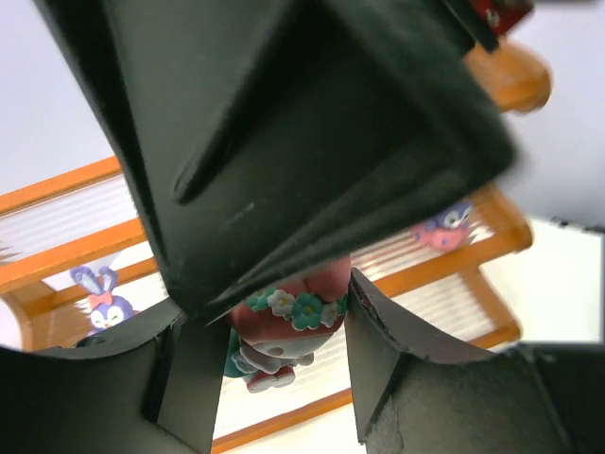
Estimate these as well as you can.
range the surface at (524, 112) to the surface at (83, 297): 17.9 inches
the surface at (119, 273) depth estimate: 15.8 inches
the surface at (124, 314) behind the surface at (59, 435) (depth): 11.9 inches
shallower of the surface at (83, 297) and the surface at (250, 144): the surface at (250, 144)
